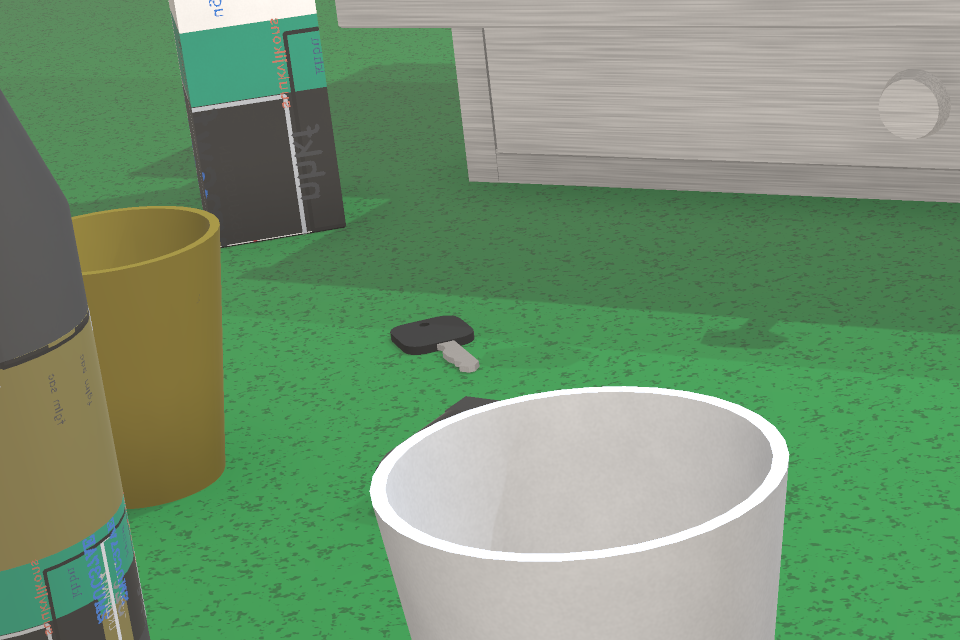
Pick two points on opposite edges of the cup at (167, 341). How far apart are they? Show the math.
Physical span ~ 9.4 cm
Opposite edges: (143, 207), (196, 492)
Span in the image = sqrt((196 - 143)**2 + (492 - 207)**2) = 290 px
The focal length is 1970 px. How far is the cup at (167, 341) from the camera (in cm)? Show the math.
Distance from the camera = focal length * physical span / span in the image = 1970 * 9.4 / 290 = 63.9 cm
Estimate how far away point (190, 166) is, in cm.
100.7
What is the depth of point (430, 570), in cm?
35.3
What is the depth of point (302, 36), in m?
0.841
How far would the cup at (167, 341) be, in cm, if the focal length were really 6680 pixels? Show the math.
Distance from the camera = focal length * physical span / span in the image = 6680 * 9.4 / 290 = 216.5 cm
